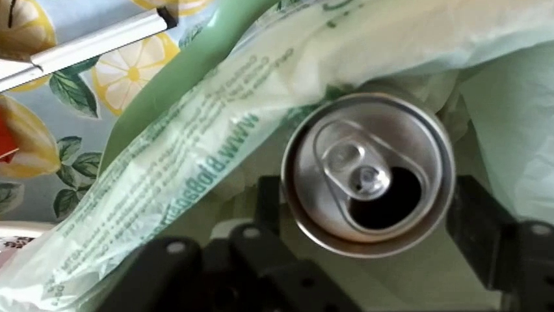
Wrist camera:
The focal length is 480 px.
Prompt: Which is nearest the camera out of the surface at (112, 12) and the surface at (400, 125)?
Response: the surface at (400, 125)

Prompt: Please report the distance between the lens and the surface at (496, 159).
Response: around 23.8 cm

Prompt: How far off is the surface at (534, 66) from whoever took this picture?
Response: around 20.1 cm

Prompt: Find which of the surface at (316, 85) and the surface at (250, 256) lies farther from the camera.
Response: the surface at (316, 85)

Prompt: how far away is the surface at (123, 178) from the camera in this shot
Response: around 16.3 cm

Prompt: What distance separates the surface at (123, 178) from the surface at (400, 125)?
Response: around 9.4 cm

